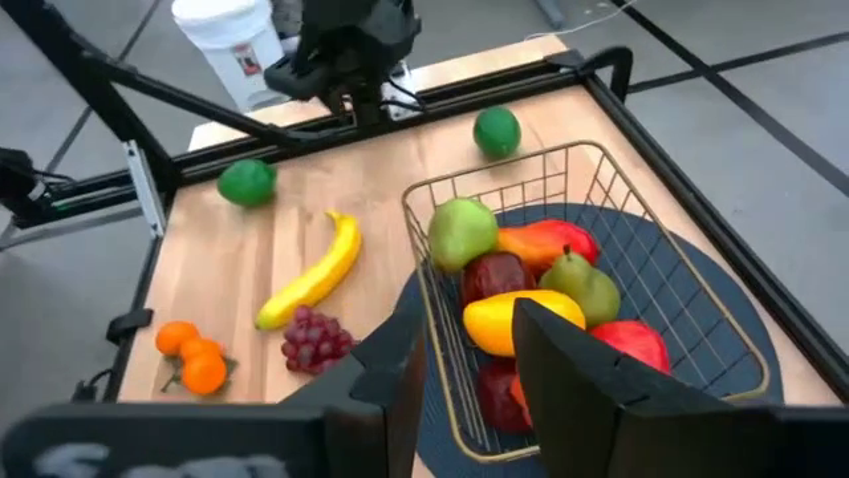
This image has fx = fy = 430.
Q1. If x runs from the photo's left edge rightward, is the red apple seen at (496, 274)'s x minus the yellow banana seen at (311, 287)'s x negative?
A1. no

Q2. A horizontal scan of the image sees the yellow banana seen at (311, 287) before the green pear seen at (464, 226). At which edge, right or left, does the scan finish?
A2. right

